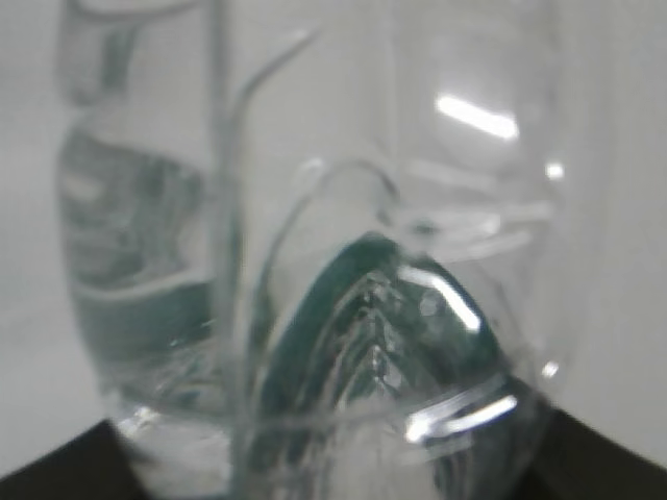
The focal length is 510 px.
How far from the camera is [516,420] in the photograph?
0.078 m

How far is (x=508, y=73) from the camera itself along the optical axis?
0.339 metres

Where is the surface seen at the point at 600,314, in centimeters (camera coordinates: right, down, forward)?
(17.6, 5.5, 34.2)

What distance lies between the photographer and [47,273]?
0.327 meters

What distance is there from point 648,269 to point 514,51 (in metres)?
0.165

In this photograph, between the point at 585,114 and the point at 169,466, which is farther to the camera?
the point at 585,114

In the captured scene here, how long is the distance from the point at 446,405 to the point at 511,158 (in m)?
0.271

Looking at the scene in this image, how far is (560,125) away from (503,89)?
0.145 ft

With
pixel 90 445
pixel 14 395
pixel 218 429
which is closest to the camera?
pixel 90 445

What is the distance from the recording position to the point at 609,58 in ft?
1.070

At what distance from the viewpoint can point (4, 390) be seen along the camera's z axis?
0.998 feet

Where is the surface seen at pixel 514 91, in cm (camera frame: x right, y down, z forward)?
(11.8, -9.3, 34.1)

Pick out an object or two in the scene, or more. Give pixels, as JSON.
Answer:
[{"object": "bottle", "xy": [314, 261]}]

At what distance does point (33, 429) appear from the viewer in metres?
0.331

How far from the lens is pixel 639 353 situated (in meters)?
0.334

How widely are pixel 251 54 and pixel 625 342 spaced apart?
308 millimetres

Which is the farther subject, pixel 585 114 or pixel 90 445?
pixel 585 114

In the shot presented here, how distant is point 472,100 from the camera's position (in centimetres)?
34.2
